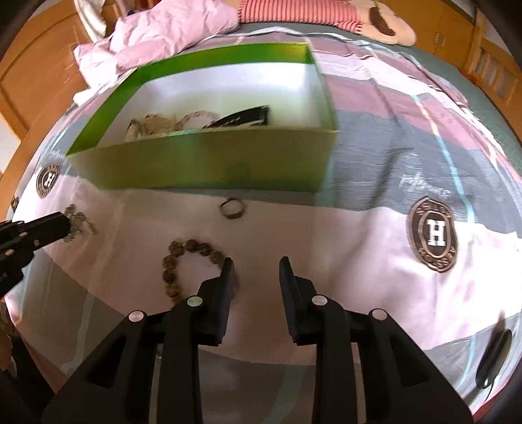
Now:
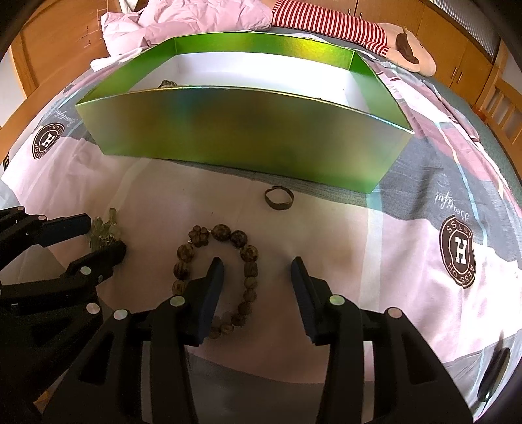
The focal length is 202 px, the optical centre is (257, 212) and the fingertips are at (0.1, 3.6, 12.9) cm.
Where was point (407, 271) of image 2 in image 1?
[360, 264]
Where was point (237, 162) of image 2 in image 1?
[200, 182]
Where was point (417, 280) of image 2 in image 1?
[373, 271]
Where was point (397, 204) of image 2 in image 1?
[351, 196]
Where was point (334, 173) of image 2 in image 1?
[283, 178]
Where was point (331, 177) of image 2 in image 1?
[280, 182]
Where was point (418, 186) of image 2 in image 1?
[381, 171]
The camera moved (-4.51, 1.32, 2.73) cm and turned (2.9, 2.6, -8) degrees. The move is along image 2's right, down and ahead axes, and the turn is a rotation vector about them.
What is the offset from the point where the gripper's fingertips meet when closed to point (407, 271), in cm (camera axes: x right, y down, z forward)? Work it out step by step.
Match in image 1: (360, 264)
Lens distortion: too large to triangulate
Depth ≈ 11.9 cm
Right of the camera ≈ 11.6 cm
Down from the camera ≈ 4.6 cm
Offset = (right, down, depth) - fingertips = (11.6, 4.6, 11.9) - (0.1, 3.6, 12.9) = (11.5, 1.0, -1.0) cm
Would closing now pinch that exact spot? no
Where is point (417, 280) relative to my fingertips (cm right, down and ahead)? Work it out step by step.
Match in image 1: (373, 271)
Lens distortion: too large to triangulate
Depth ≈ 11.6 cm
Right of the camera ≈ 12.8 cm
Down from the camera ≈ 5.5 cm
Offset = (right, down, depth) - fingertips = (12.8, 5.5, 11.6) - (0.1, 3.6, 12.9) = (12.7, 1.9, -1.3) cm
Would closing now pinch that exact spot? no
